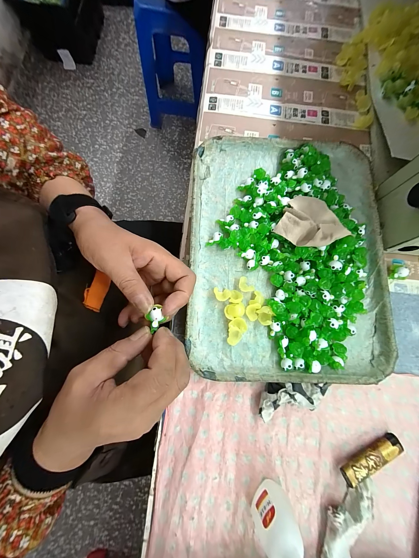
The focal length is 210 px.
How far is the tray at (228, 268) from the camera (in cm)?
28.9
